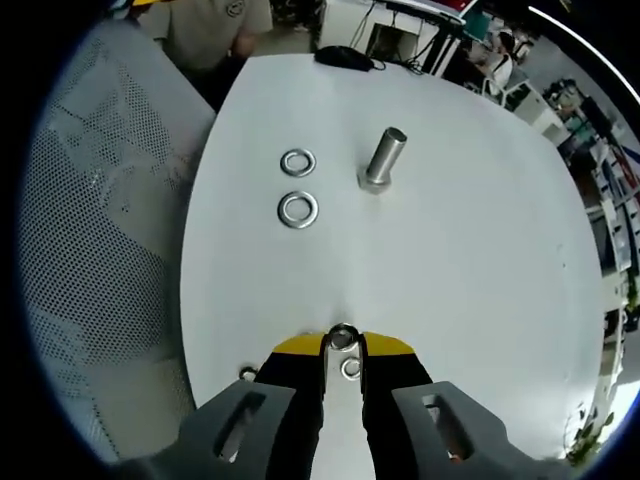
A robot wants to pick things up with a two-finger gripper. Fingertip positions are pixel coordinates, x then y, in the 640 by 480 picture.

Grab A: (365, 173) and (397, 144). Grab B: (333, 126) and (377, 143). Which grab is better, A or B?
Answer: A

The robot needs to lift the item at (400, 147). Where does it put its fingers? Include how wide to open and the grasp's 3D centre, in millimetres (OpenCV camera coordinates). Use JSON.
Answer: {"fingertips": [[360, 163], [405, 157]], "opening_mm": 48, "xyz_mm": [44, -70, 171]}

